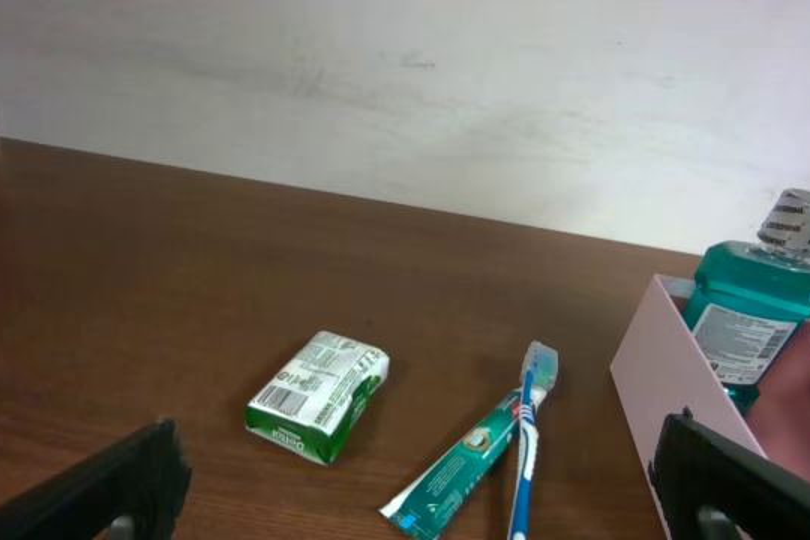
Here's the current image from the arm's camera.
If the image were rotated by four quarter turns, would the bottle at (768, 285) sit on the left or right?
Right.
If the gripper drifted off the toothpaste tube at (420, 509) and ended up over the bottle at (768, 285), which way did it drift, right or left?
Right.
